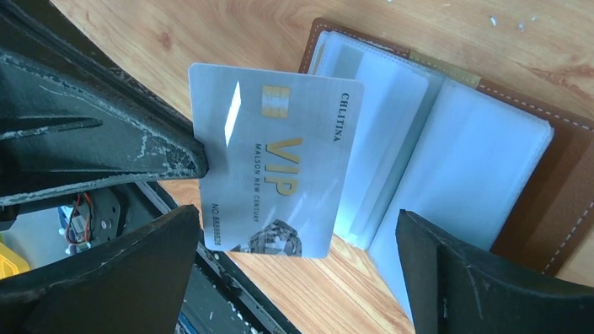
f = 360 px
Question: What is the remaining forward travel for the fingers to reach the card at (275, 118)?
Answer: 0.8 centimeters

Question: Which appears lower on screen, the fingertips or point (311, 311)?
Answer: point (311, 311)

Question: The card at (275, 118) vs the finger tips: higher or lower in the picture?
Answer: higher

